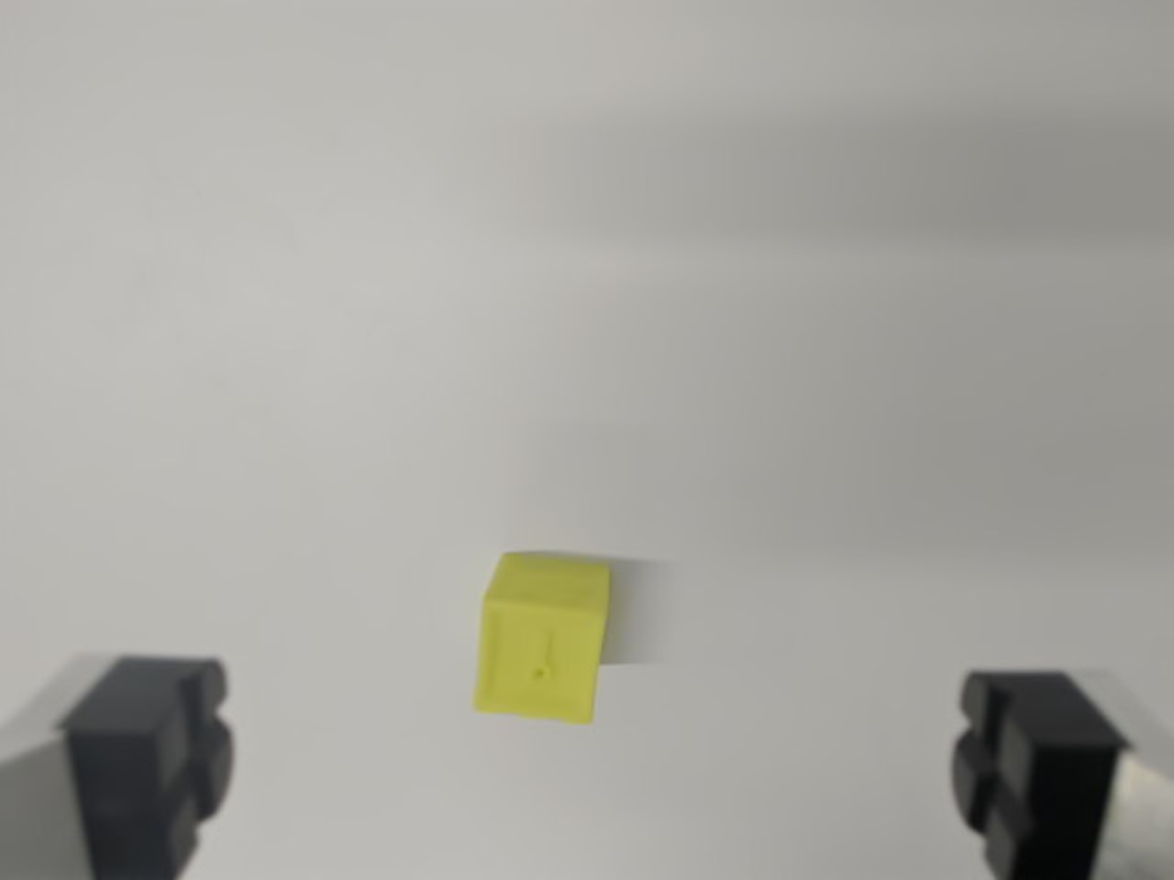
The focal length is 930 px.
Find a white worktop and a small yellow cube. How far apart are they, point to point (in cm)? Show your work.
White worktop: at (551, 277), depth ≈ 41.6 cm
Small yellow cube: at (540, 635), depth ≈ 40.7 cm
Offset across the image ≈ 15.9 cm
Depth offset = 41.6 − 40.7 = 0.9 cm
Distance = √(offset across the image² + depth offset²) = √(15.9² + 0.9²) = 15.9 cm
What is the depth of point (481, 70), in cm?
39.5
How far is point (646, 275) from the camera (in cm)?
41.4
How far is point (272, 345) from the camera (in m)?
0.430
